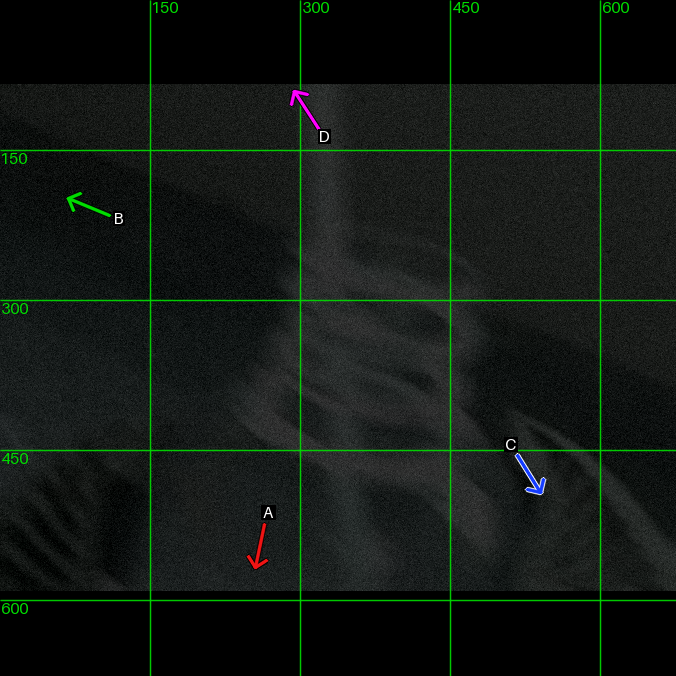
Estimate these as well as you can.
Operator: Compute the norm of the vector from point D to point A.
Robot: About 418 mm
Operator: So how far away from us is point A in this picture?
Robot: About 114 mm
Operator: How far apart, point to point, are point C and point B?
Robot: About 427 mm
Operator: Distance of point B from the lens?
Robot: About 503 mm
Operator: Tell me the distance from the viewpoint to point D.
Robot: About 504 mm
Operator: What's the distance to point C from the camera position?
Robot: About 117 mm
